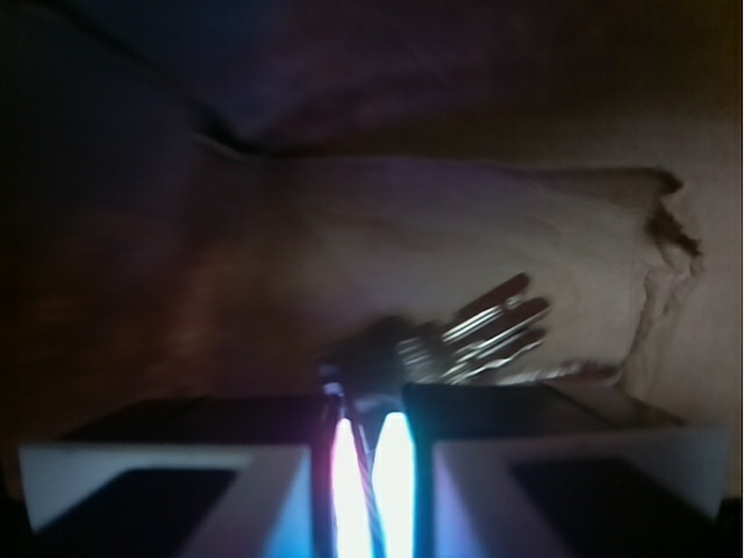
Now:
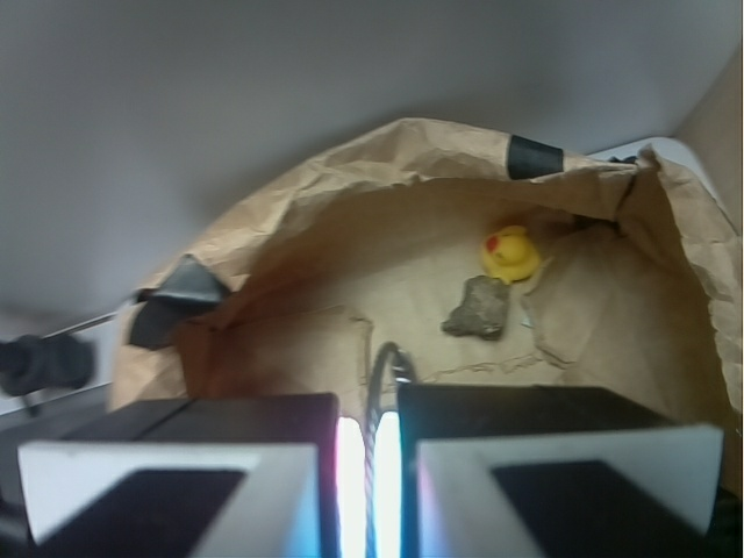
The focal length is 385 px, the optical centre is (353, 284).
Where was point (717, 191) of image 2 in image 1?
out of view
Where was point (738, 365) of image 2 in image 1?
out of view
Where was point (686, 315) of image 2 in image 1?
out of view
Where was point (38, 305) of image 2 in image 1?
out of view
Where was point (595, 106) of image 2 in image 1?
out of view
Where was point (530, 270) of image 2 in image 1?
out of view
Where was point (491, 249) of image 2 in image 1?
out of view
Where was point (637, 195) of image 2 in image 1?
out of view
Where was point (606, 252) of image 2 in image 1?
out of view
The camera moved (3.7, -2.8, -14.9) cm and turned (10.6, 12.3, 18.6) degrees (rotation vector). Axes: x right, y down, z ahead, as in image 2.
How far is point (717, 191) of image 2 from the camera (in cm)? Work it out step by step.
In image 1: out of view, so can't triangulate
Estimated depth ≈ 21.2 cm
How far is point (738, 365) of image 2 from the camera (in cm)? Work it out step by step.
In image 1: out of view, so can't triangulate
Estimated depth ≈ 10.7 cm
